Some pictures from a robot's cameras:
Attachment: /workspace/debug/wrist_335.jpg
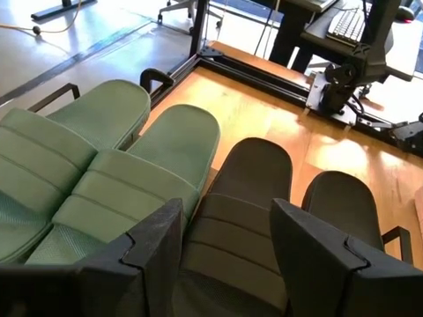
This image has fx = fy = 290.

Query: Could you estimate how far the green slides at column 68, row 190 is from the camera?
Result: 20.8 cm
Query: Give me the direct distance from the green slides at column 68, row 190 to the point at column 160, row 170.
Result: 6.9 cm
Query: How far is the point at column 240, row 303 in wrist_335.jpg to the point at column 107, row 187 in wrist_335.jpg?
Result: 12.3 cm
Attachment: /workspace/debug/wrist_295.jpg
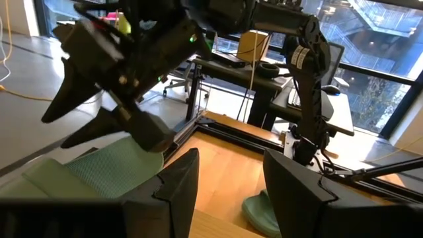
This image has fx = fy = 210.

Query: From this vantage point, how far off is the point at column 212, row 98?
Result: 297.7 cm
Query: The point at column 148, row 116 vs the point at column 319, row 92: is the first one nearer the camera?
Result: yes
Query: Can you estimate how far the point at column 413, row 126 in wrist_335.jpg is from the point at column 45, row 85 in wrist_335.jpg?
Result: 200.6 cm
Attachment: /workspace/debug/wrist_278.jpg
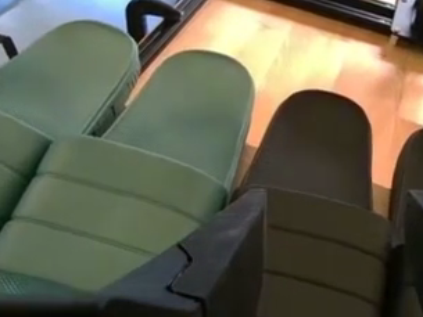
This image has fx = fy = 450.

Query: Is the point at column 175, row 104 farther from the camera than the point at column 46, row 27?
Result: no
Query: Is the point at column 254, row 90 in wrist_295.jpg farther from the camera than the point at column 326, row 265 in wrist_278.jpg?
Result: yes
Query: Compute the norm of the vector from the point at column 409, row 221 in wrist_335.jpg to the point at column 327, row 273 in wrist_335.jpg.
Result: 59.3 cm
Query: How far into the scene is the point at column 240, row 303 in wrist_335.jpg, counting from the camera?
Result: 19.6 cm
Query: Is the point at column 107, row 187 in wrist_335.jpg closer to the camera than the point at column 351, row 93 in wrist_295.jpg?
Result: yes
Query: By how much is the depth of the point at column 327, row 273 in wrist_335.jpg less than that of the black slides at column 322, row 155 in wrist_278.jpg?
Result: 20.4 cm
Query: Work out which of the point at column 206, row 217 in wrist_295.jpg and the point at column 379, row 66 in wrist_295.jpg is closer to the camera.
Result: the point at column 206, row 217 in wrist_295.jpg
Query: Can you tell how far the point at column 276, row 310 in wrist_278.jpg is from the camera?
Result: 19.7 cm
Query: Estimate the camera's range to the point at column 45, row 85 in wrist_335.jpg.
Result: 183.7 cm
